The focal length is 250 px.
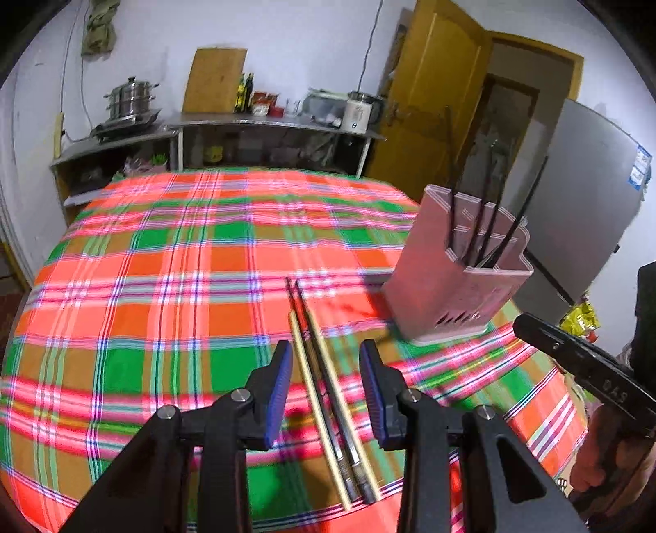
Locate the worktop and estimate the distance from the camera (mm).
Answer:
(163, 254), 262 mm

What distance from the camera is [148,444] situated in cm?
4.8

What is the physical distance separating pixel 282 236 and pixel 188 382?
22.5cm

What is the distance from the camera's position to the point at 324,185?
0.528 metres

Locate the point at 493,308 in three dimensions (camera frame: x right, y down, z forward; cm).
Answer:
(20.6, 3.2, 25.6)

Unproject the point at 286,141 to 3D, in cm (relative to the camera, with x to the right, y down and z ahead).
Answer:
(-23.2, -87.7, 138.8)

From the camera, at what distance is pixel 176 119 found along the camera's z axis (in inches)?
35.28

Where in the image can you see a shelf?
[262, 122]

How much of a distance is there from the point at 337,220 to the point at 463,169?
3.439 meters

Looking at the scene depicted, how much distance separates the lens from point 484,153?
2.815 m

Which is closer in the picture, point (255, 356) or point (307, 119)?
point (255, 356)

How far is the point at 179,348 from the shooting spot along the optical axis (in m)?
0.193

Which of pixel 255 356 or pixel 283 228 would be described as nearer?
pixel 255 356

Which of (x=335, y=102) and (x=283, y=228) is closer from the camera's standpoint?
(x=283, y=228)

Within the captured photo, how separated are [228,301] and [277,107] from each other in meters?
1.450

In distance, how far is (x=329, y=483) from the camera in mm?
143

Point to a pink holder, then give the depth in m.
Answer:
[455, 279], 0.196 m

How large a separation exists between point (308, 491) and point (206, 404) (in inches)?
4.07

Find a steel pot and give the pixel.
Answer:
[131, 98]

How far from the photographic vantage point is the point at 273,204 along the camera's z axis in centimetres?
39.1

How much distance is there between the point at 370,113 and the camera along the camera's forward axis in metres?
1.147
